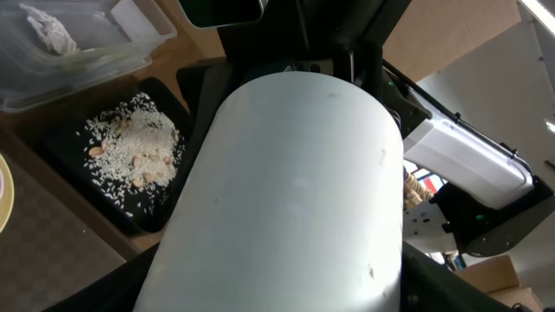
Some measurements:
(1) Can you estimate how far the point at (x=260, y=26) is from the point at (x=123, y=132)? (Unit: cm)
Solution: Roughly 39.5 cm.
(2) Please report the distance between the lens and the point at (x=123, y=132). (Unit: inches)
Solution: The camera is 17.9 in from the point at (x=123, y=132).
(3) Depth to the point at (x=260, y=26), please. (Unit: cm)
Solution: Around 14.5 cm.
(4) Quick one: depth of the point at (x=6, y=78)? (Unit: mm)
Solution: About 314 mm from the camera.
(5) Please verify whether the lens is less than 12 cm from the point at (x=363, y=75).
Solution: No
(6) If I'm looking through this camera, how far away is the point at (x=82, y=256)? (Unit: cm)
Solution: I'd say 32.0 cm.
